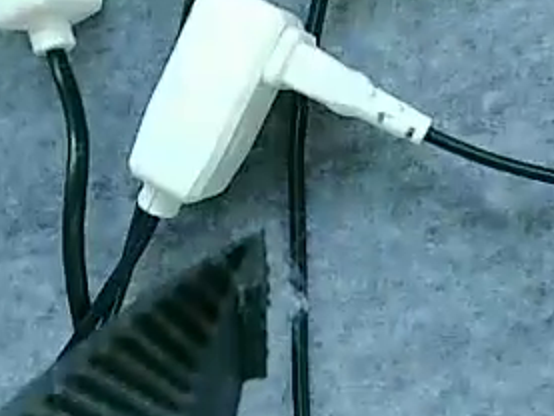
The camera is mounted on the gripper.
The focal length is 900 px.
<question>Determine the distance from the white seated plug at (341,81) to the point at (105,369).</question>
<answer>11.4 centimeters</answer>
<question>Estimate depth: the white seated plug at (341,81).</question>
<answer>20.0 centimeters</answer>
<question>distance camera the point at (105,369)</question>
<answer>10.1 centimeters</answer>
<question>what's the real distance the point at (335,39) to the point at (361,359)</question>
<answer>8.2 centimeters</answer>
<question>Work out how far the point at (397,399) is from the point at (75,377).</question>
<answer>14.2 centimeters</answer>
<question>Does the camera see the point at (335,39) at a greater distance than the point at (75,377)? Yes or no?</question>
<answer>yes</answer>
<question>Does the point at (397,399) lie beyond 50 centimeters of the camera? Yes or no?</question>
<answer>no</answer>
